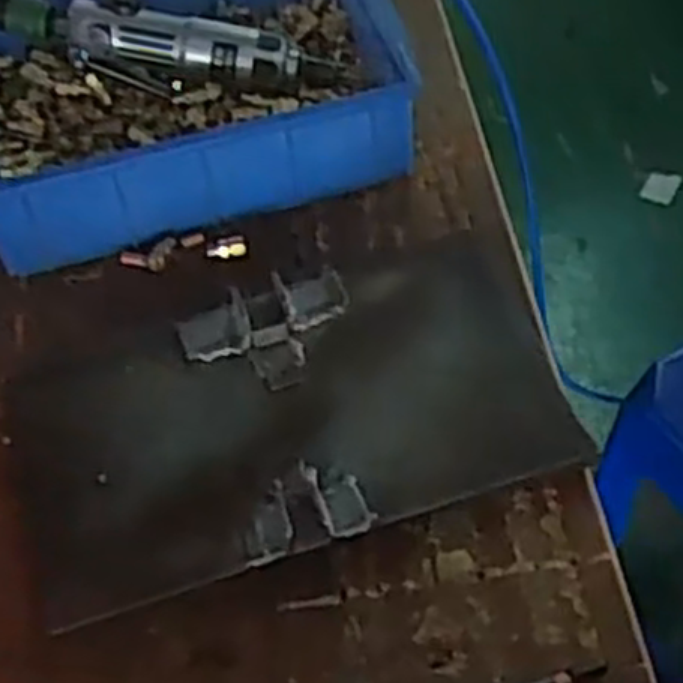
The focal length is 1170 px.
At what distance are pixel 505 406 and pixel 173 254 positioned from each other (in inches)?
9.41

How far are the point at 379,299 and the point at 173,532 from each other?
0.182 metres

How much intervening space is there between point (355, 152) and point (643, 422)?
423 millimetres

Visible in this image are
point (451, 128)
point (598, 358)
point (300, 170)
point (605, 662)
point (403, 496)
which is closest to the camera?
point (605, 662)

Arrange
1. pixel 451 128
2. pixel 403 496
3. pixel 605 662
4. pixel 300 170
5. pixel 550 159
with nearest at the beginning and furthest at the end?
pixel 605 662 → pixel 403 496 → pixel 300 170 → pixel 451 128 → pixel 550 159

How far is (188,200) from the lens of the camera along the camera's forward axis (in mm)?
728

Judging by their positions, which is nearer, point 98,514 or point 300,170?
point 98,514

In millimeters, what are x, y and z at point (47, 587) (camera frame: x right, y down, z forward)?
(-148, 124, 601)

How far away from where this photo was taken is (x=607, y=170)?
5.882ft

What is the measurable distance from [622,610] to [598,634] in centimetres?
2.0

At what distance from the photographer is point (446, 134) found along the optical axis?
0.812 metres

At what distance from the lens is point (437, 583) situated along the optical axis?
23.83 inches

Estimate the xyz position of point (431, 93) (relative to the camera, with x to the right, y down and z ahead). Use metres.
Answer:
(0.064, -0.175, 0.822)

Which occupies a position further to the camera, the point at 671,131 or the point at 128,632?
the point at 671,131

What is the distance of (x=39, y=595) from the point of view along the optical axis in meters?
0.600

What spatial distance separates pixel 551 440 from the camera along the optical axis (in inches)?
25.00

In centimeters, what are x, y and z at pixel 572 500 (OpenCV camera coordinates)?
(12.5, 8.6, 62.9)

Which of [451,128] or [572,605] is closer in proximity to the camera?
[572,605]

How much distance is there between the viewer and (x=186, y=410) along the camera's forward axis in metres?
0.662

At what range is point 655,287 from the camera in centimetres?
171.4

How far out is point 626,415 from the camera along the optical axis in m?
1.024

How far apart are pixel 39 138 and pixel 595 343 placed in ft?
3.276

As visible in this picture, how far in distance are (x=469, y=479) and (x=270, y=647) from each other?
13.6cm
